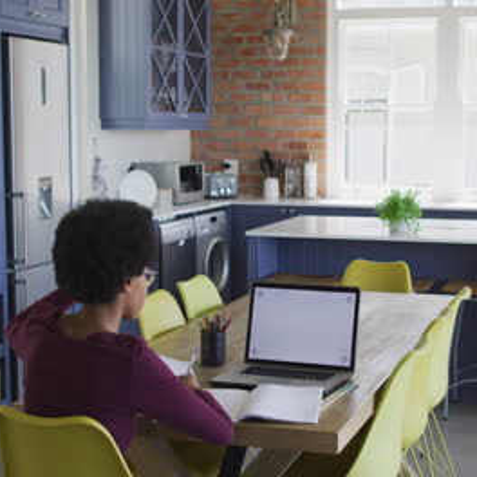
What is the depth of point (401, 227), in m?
5.141
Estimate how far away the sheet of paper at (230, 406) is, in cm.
255.7
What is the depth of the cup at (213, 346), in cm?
295.1
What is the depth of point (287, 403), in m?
2.492
